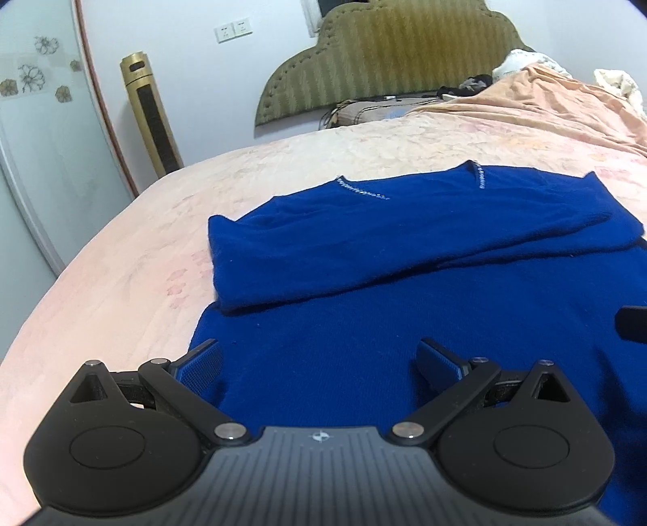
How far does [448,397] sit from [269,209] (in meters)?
0.293

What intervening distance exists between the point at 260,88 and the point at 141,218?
3.589 feet

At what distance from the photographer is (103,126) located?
104.9 centimetres

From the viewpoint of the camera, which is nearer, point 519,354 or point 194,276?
point 519,354

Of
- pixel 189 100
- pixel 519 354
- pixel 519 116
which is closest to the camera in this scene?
pixel 519 354

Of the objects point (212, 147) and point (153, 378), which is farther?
point (212, 147)

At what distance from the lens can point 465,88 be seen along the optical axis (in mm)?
1027

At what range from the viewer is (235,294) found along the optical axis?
0.724ft

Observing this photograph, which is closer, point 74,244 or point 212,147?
point 74,244

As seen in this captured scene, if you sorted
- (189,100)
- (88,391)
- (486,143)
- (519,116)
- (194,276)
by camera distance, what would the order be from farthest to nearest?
(189,100) → (519,116) → (486,143) → (194,276) → (88,391)

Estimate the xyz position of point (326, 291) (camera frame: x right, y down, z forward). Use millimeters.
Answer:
(4, 16, 215)

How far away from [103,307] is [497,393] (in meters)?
0.323

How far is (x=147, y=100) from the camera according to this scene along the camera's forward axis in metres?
0.905

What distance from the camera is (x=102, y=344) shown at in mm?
200

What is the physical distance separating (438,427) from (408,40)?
172.8cm

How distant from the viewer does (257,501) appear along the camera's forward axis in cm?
4.0

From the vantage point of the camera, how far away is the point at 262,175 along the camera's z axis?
454 millimetres

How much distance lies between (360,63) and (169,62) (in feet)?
3.025

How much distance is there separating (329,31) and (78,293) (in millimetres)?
1471

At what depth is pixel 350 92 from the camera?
1.303 meters

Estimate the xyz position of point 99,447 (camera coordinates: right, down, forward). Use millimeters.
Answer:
(-48, 39, 43)

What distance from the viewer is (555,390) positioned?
0.073 m

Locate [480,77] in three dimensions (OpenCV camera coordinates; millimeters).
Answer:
(682, -818, 978)
